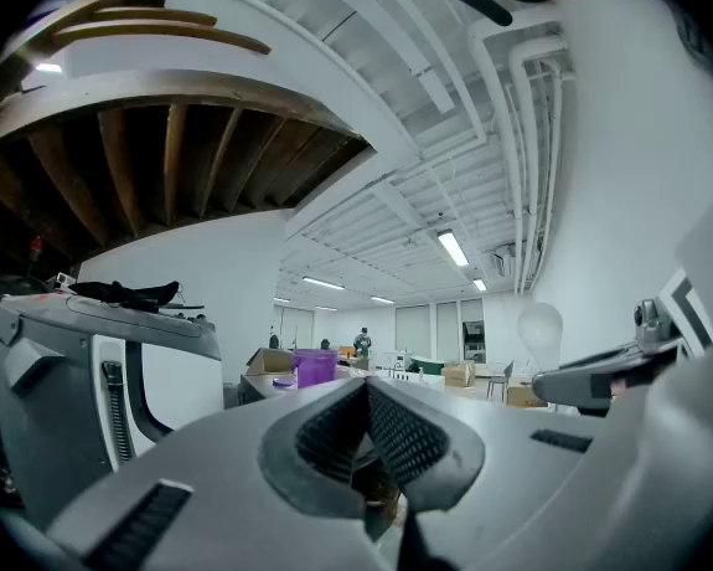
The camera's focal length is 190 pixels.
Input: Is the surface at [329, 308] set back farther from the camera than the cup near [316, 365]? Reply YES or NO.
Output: YES
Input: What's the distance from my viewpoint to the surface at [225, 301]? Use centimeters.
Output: 148.9 centimeters
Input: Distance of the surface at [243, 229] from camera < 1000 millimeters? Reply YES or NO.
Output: NO
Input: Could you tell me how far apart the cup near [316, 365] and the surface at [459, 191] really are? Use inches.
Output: 85.6 inches
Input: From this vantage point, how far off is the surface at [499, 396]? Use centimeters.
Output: 300.1 centimeters
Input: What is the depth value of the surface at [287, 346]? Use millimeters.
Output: 4764 millimeters
